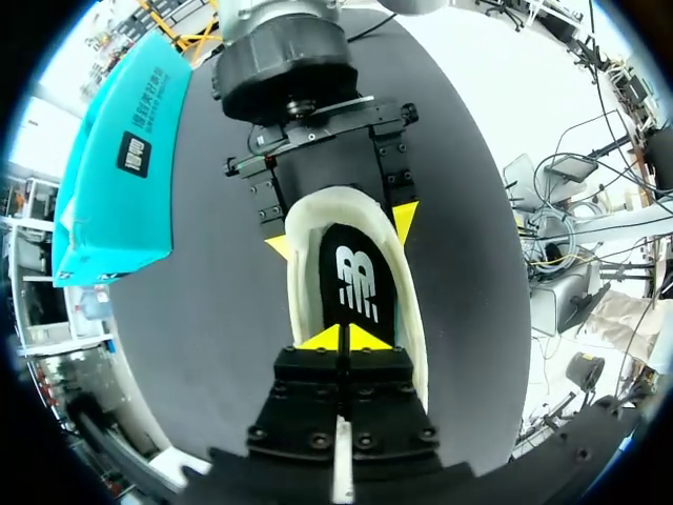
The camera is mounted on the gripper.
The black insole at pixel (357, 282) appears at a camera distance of 163mm.
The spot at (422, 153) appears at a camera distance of 204mm.
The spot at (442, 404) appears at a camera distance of 183mm.
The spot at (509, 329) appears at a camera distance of 180mm.
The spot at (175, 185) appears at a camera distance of 241mm.
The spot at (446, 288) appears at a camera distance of 192mm.
